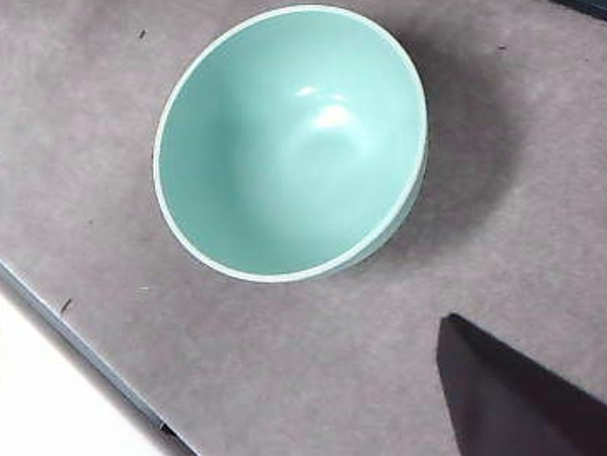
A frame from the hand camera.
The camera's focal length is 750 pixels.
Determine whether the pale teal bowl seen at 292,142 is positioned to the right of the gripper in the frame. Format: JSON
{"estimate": true}
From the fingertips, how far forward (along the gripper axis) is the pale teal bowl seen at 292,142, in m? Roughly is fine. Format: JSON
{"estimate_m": 0.24}
